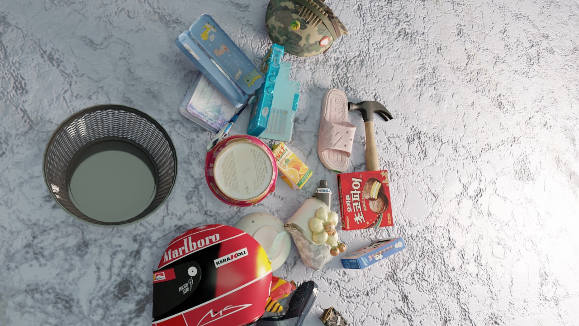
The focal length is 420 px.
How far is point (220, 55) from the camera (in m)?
0.945
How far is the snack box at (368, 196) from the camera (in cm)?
112.7
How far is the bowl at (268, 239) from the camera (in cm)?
100.0
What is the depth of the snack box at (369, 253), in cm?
110.3
